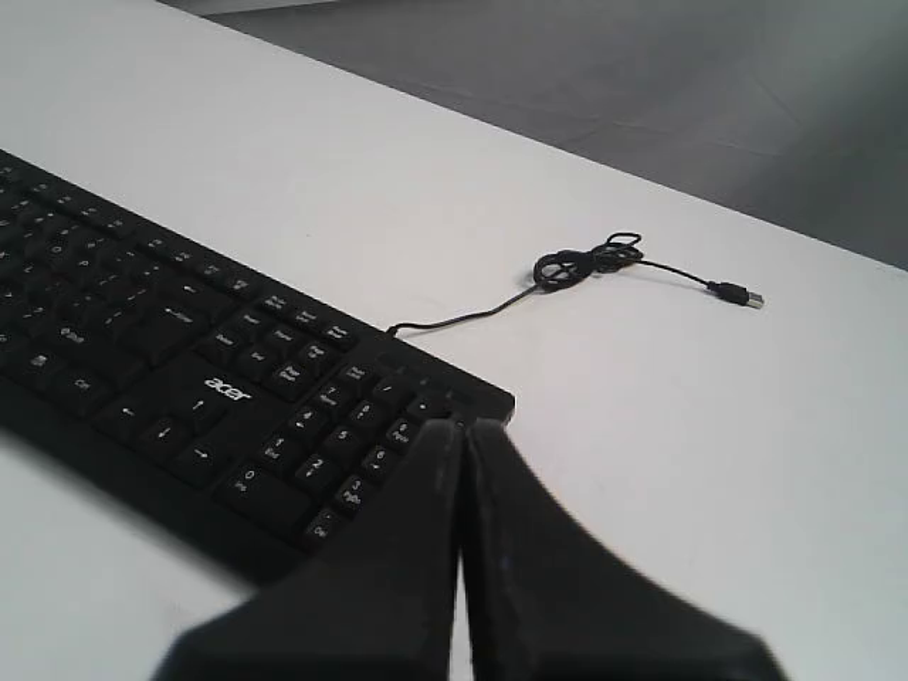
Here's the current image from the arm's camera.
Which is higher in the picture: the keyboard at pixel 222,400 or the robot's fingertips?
the keyboard at pixel 222,400
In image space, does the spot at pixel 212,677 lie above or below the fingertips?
below
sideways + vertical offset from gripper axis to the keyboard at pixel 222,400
101 mm left / 69 mm down
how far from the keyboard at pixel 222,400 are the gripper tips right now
213 mm
